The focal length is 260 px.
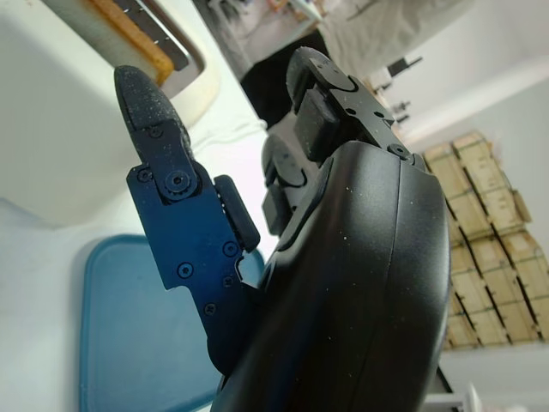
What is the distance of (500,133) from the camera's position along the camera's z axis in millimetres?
2489

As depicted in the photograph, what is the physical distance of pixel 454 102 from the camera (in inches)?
109.26

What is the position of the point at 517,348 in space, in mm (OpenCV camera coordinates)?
(2440, 1416, 2387)

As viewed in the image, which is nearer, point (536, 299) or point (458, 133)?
point (536, 299)

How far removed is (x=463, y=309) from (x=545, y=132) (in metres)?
1.881

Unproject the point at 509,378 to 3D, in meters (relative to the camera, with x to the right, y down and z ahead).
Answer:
(2.395, 1.742, 2.408)

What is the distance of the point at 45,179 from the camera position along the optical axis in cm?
18.0

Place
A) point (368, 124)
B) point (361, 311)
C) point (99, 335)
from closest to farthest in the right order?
point (361, 311) → point (368, 124) → point (99, 335)

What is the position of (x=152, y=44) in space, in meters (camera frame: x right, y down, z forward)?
(-0.065, -0.091, 0.148)

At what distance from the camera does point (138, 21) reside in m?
0.170

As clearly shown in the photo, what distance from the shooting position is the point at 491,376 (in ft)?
8.330

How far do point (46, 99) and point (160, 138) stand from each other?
110 millimetres

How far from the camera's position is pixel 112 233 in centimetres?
25.5

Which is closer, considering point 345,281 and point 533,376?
point 345,281

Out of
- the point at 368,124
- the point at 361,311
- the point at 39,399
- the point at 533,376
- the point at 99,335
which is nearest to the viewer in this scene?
the point at 361,311

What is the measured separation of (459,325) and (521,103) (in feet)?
7.681

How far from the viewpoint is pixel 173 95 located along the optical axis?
0.164 m

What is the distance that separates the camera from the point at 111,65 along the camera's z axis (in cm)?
13.4

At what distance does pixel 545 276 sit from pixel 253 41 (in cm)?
334.6

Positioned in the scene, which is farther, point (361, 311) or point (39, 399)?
point (39, 399)

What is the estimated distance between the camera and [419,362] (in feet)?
0.160

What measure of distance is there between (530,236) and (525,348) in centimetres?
107.6

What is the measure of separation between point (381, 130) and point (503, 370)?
3741 millimetres
